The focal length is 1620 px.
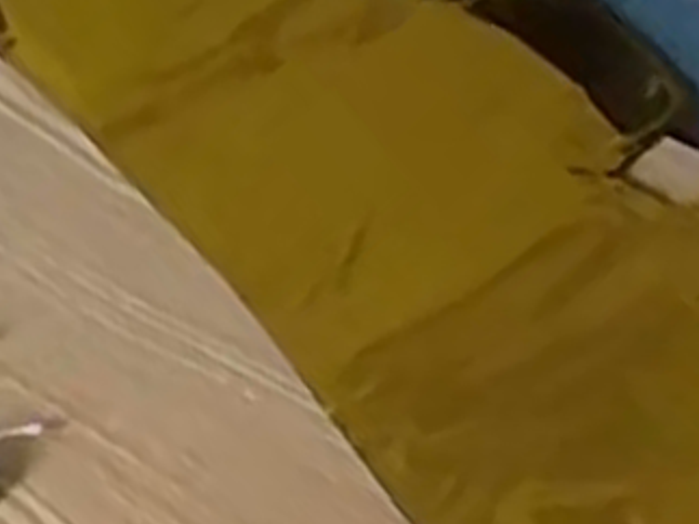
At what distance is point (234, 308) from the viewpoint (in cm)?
48.5

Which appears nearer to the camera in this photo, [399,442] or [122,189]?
[399,442]

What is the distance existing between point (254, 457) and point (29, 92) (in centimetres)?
16.6

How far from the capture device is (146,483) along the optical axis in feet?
1.473

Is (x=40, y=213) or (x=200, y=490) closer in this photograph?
(x=200, y=490)

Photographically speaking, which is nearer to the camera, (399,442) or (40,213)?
(399,442)

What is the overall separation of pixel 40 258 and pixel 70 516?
0.092 metres

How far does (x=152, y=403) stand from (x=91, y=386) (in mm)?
19

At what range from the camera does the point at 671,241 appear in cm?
49.9

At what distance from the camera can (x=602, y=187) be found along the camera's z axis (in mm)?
515

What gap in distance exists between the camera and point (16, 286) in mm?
492

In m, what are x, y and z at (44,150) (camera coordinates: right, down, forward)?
(-0.098, -0.036, 0.529)

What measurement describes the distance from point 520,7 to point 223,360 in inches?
8.91

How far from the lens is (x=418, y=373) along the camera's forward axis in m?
0.476

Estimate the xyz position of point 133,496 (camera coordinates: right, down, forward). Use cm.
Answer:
(-5.9, 6.4, 44.6)

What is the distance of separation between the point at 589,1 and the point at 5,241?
247mm

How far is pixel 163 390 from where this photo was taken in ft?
1.537

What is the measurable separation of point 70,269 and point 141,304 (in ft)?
0.087

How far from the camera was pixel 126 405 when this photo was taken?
465mm

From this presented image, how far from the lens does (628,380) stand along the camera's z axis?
1.546 feet

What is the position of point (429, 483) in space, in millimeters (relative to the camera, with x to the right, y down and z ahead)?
(22, 61, 443)
